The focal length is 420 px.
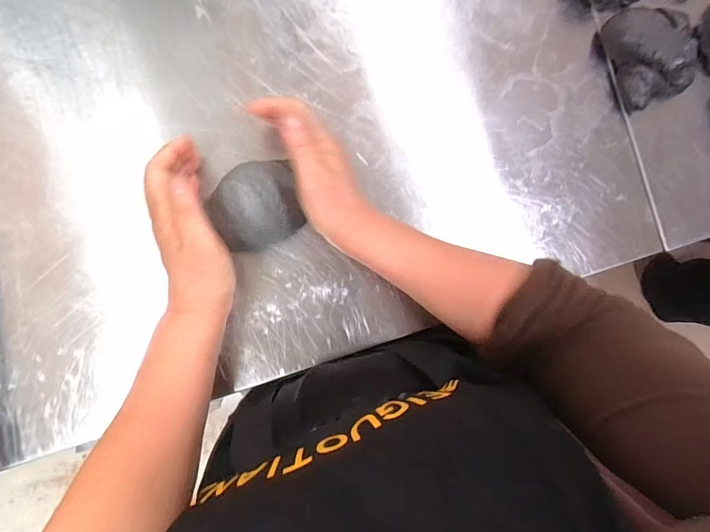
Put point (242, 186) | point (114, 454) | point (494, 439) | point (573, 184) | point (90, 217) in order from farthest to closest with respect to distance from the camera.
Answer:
point (573, 184), point (90, 217), point (242, 186), point (114, 454), point (494, 439)

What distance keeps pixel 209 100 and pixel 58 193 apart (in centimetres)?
15.2

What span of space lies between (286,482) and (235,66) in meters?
0.36

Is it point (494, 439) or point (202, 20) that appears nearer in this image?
point (494, 439)

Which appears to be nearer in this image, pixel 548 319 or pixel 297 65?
pixel 548 319

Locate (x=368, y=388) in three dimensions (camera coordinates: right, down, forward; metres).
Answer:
(0.011, 0.094, 0.319)

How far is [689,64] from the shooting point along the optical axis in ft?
1.34

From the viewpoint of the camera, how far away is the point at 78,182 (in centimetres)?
38.4

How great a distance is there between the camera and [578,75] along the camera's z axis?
432 mm

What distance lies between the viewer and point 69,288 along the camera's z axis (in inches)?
14.96

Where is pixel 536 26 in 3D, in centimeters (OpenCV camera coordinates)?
(19.5, -25.6, 43.3)

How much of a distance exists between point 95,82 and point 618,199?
0.52m

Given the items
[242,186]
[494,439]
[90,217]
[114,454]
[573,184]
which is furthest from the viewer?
[573,184]

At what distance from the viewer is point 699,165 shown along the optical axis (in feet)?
1.43

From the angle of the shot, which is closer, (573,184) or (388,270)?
(388,270)

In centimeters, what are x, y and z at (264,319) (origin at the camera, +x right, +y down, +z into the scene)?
(-8.2, 4.9, 39.4)

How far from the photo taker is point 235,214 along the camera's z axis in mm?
344

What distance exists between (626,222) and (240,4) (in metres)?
0.45

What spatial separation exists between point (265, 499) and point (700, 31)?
0.62 meters

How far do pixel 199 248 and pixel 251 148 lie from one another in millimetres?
125

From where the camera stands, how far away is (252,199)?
34.0cm

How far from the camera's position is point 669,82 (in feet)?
1.38

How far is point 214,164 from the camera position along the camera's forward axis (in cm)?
38.8
